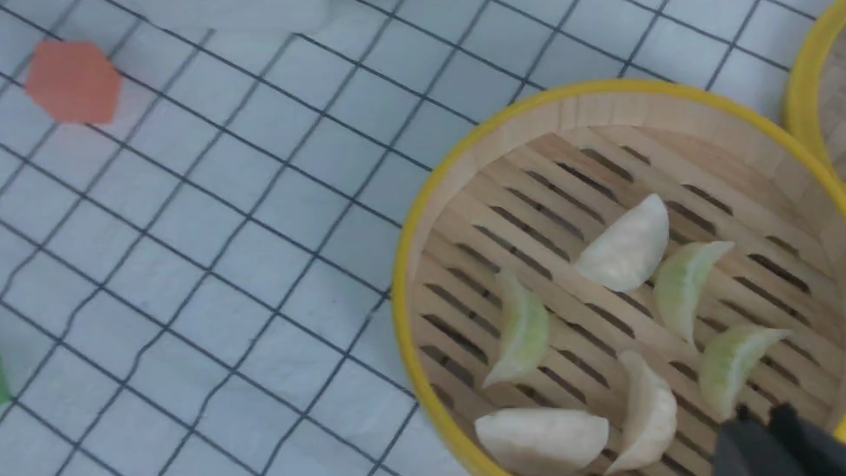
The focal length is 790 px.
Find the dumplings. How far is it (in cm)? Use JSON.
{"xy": [631, 244], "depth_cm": 40.5}
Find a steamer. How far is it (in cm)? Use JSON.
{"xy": [402, 310], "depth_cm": 36.9}
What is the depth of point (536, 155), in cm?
42.5
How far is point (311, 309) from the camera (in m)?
0.44
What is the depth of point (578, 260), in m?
0.41
